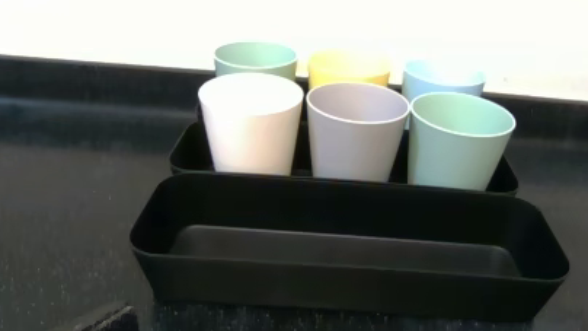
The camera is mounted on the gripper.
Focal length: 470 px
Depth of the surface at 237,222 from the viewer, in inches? 13.7 inches
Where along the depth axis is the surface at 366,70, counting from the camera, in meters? 0.436 meters
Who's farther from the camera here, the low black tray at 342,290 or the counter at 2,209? the counter
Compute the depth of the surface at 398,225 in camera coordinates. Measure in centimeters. 33.6 centimeters
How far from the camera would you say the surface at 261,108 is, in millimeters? 375 millimeters
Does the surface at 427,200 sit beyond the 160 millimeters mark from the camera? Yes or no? yes
